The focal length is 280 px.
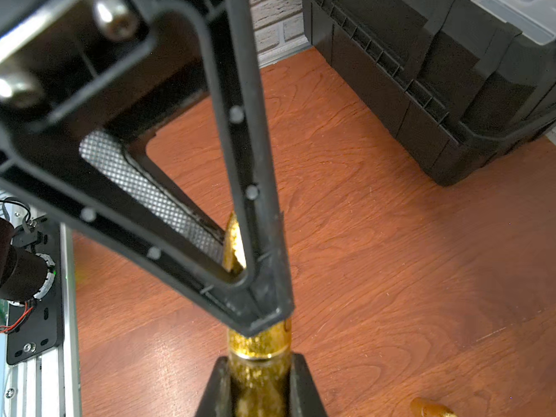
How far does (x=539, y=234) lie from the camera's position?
0.363 metres

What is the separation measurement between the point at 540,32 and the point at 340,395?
0.370 meters

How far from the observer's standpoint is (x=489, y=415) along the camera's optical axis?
0.291 meters

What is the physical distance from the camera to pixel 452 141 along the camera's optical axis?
1.071 feet

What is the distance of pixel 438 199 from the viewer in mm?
395

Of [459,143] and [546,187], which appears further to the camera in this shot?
[546,187]

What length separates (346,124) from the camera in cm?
46.5

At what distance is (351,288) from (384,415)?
12.5 cm

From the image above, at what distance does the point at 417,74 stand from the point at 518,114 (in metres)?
0.105

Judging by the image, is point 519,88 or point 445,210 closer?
point 519,88

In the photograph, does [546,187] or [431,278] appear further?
[546,187]

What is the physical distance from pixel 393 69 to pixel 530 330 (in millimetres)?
317

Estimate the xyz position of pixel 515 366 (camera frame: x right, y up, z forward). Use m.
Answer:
(0.249, -0.155, 0.307)

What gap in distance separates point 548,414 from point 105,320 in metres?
0.508

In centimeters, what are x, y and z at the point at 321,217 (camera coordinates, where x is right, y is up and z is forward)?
(5.9, -1.2, 40.0)

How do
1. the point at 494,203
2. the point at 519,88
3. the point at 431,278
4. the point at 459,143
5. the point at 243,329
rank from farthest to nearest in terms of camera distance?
the point at 494,203 > the point at 431,278 > the point at 459,143 > the point at 519,88 > the point at 243,329

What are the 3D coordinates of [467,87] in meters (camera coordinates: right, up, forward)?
(0.184, 0.111, 0.288)

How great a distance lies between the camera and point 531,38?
25.5 centimetres

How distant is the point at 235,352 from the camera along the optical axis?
7.6 cm

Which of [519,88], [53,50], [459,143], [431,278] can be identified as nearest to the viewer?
[53,50]

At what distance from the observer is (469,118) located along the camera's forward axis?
0.304 m

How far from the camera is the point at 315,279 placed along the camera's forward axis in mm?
364

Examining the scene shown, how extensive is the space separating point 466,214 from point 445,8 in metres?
0.228
